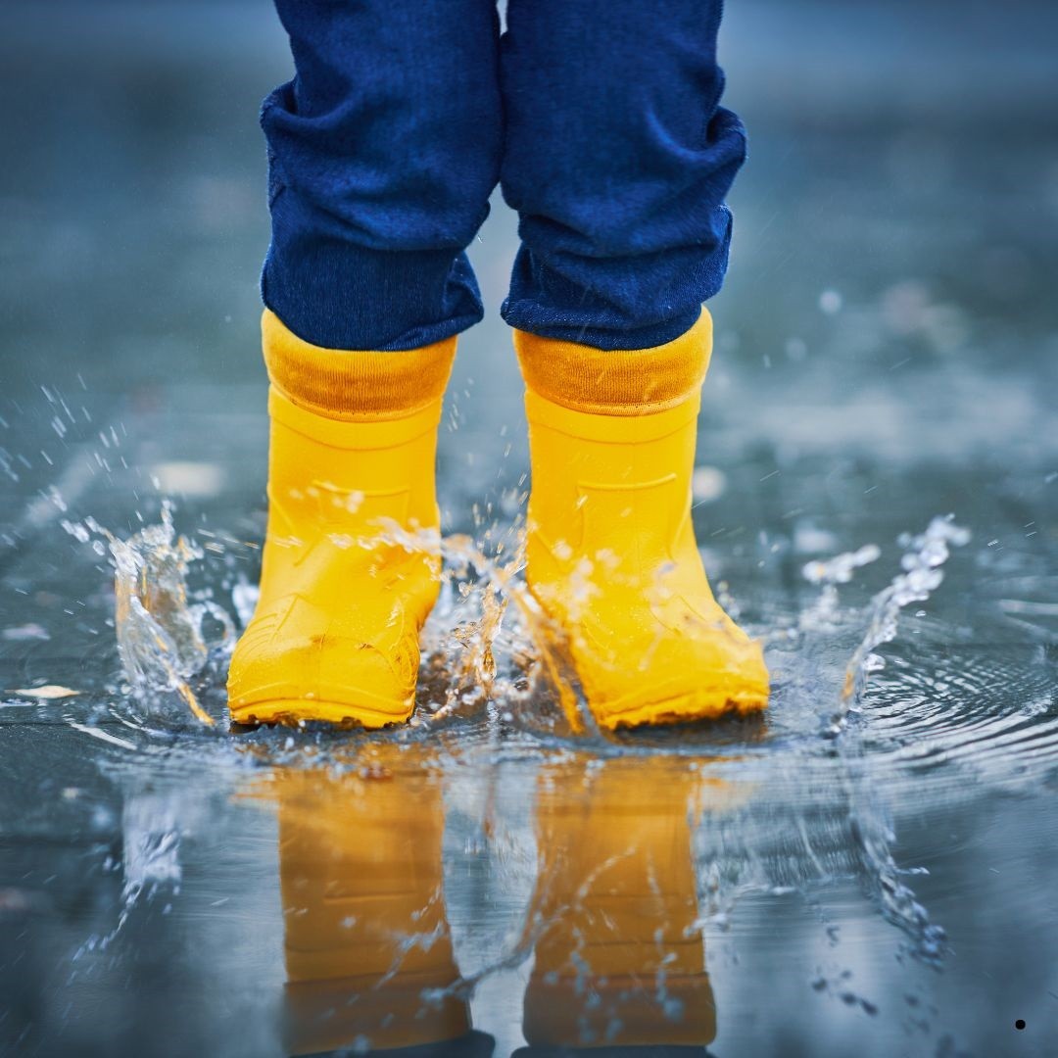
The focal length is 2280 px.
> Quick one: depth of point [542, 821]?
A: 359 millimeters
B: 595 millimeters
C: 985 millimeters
C: 985 millimeters
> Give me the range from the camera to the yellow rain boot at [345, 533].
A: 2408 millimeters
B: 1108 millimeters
B: 1108 millimeters
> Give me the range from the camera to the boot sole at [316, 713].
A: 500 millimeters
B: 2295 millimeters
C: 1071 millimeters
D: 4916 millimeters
C: 1071 millimeters
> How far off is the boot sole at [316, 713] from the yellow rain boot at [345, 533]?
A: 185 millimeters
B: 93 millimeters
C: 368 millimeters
B: 93 millimeters
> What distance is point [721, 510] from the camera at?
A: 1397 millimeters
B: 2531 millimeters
A: 1397 millimeters
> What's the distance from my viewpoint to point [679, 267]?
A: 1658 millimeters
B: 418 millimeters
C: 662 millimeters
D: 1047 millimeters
D: 1047 millimeters
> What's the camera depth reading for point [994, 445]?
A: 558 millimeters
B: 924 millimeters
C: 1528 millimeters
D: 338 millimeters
C: 1528 millimeters
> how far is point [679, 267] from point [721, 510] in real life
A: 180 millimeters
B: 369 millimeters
B: 369 millimeters
